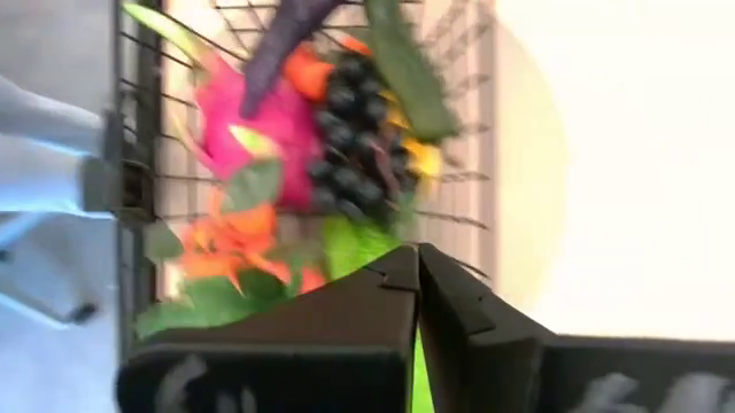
To get to the leaf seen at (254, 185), does the long purple vegetable need to travel up or down in the frame?
=> down
Is the leaf broader than 2 cm? (yes/no)
=> yes
Say right or left: which way should the leaf move to be centred horizontally in this photo?
=> right
